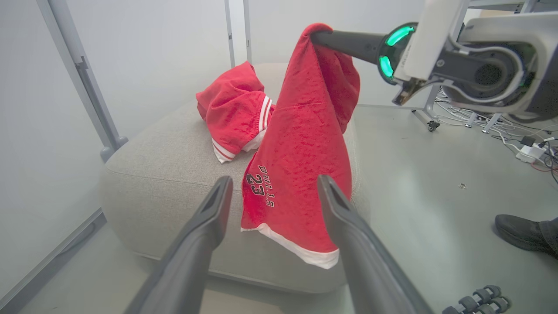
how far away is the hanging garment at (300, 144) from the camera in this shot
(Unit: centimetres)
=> Roughly 23.6cm.
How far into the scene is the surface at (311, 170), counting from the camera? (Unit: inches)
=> Roughly 9.4in.
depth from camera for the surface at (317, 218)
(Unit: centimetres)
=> Roughly 24.8cm.
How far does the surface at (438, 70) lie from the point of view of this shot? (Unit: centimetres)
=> Roughly 15.7cm.
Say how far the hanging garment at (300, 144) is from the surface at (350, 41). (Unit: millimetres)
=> Roughly 110mm.
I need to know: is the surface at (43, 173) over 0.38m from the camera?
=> Yes.
